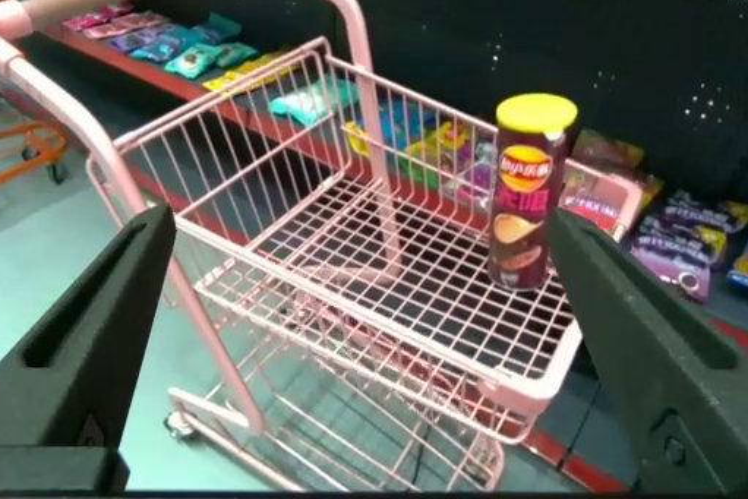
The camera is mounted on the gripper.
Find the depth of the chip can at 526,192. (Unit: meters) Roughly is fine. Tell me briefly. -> The z-distance from the camera to the chip can at 526,192 is 0.45 m.
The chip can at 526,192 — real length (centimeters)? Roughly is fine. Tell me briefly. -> The actual length of the chip can at 526,192 is close to 21 cm.
